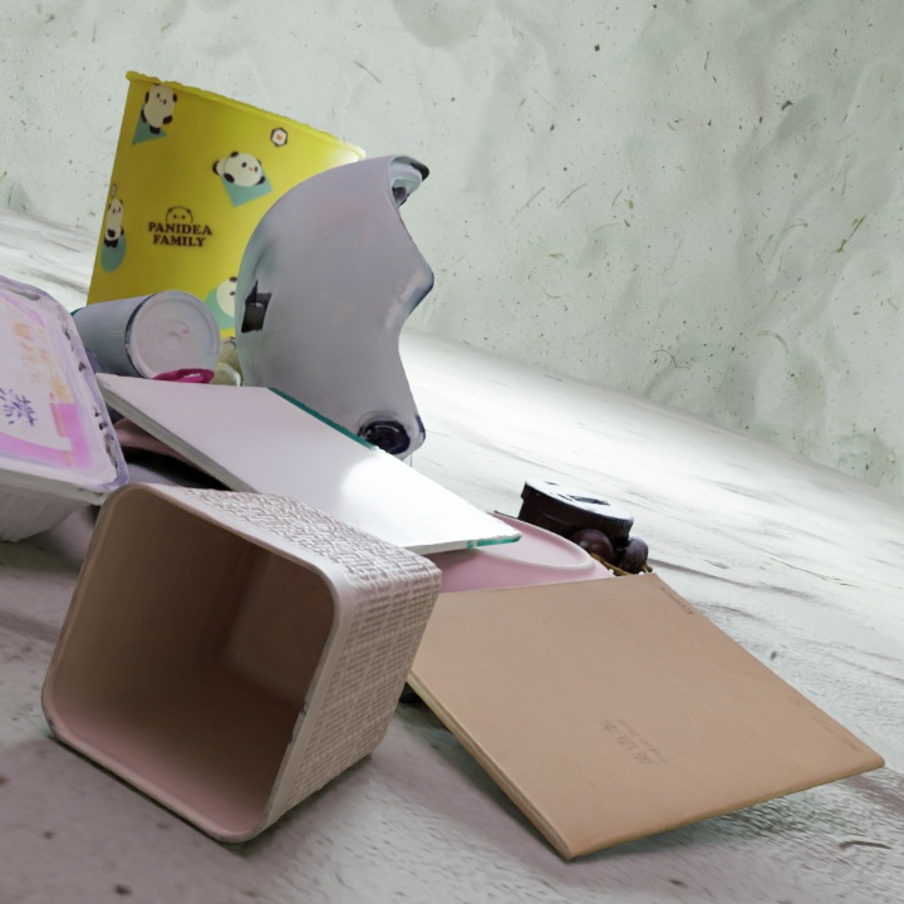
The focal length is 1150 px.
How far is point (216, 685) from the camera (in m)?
0.36
